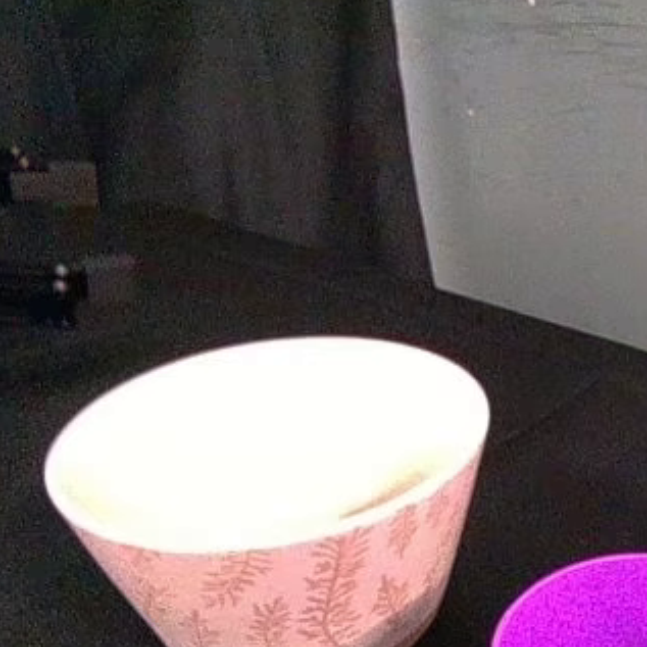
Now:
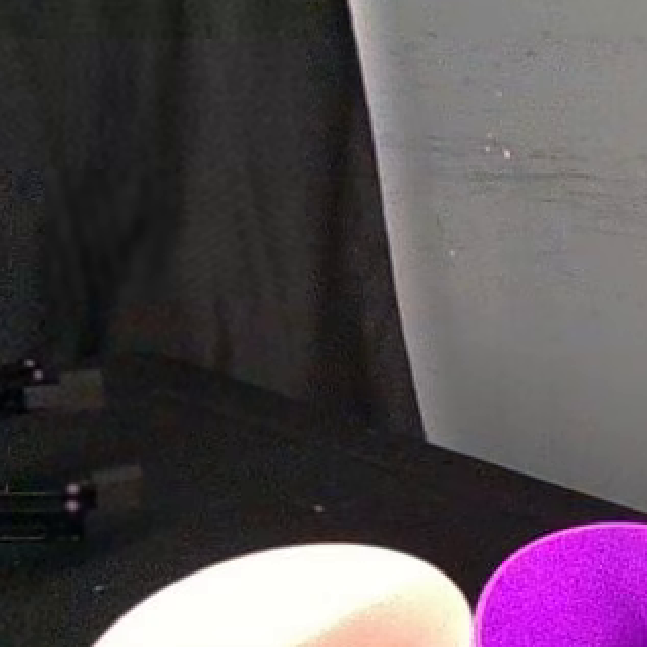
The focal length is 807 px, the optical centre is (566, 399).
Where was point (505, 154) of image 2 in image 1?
[529, 0]
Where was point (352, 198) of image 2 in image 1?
[365, 46]
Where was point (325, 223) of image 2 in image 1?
[336, 73]
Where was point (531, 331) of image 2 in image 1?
[550, 197]
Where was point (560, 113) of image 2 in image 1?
out of view
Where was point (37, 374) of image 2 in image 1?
[24, 161]
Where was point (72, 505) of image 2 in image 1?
[60, 285]
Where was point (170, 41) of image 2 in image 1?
out of view
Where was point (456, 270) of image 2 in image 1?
[473, 131]
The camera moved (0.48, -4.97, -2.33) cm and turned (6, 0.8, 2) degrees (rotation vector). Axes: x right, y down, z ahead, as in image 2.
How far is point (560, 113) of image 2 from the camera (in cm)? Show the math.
Match in image 1: out of view, so can't triangulate
Depth by eye ≈ 80.3 cm
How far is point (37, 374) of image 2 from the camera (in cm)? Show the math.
Match in image 1: (24, 161)
Lens distortion: too large to triangulate
Depth by eye ≈ 39.5 cm
